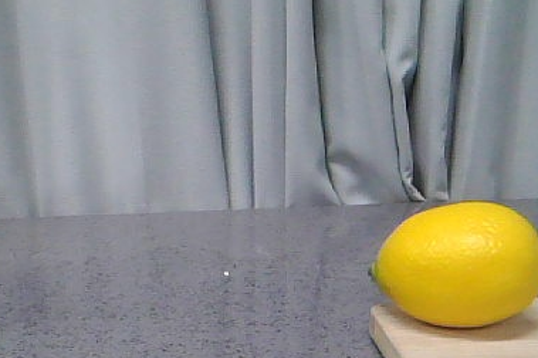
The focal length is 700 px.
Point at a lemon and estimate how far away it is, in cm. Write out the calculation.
Location: (464, 264)
Opposite edges: (412, 316), (516, 212)
Span in the image = √((516 - 412)² + (316 - 212)²) = 147 px
True span ≈ 7.4 cm
Distance = focal length · true span / span in the image = 700 · 7.4 / 147 = 35.2 cm
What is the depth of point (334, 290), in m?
0.49
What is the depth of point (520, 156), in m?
0.75
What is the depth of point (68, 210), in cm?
71.6
